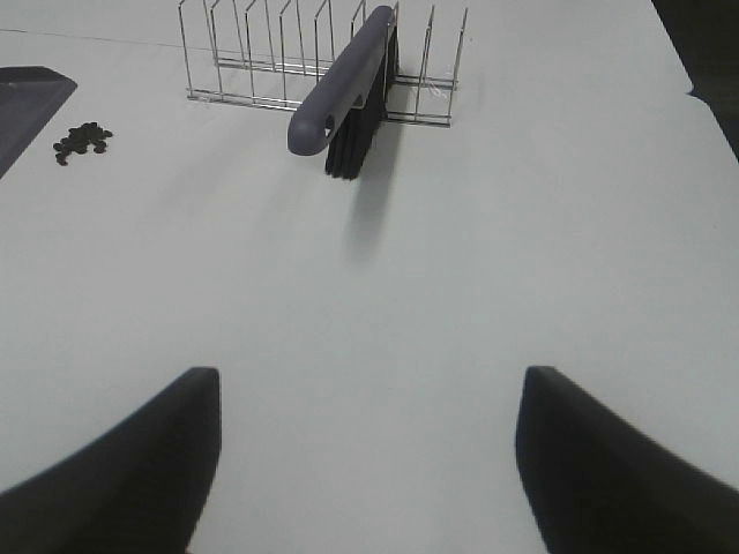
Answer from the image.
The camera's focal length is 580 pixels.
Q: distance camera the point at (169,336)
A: 42.8 centimeters
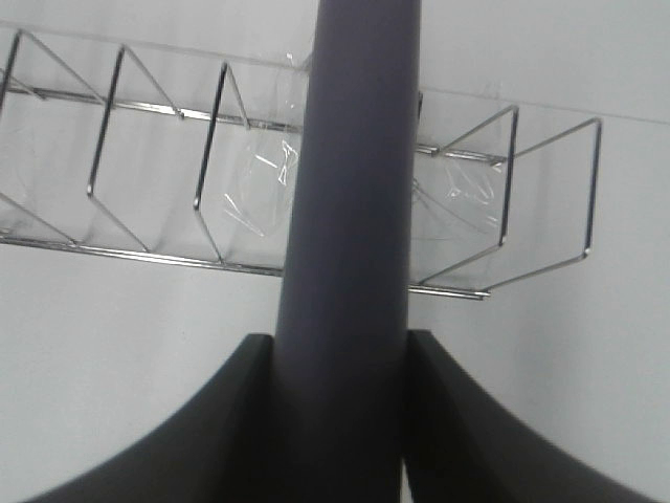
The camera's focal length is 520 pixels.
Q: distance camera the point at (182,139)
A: 28.7 centimeters
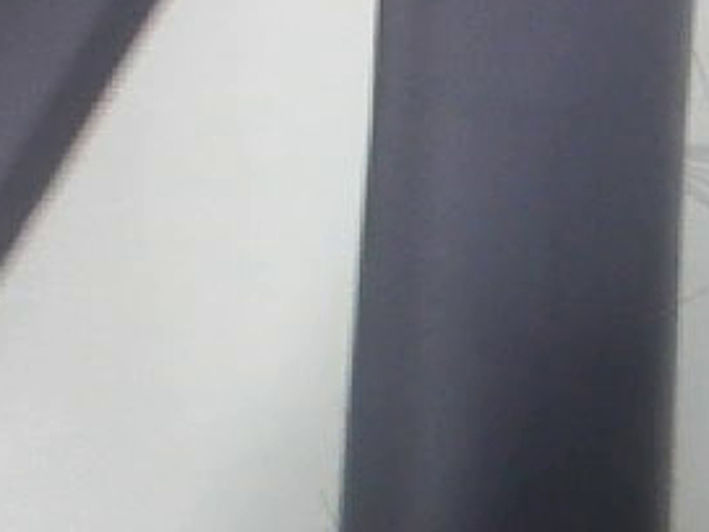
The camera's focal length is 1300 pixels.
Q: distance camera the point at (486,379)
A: 10.3 centimeters
